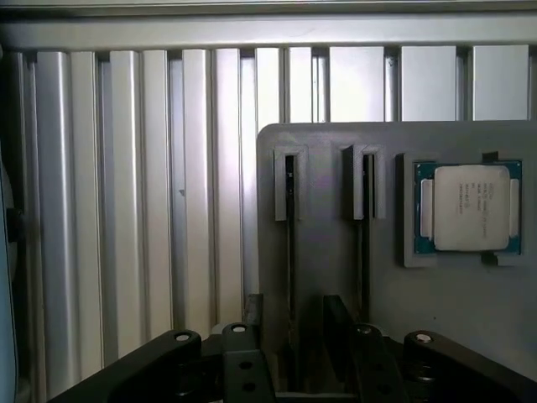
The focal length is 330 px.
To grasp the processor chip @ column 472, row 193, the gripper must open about 3.8 cm.
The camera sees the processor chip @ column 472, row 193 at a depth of 16.0 cm.
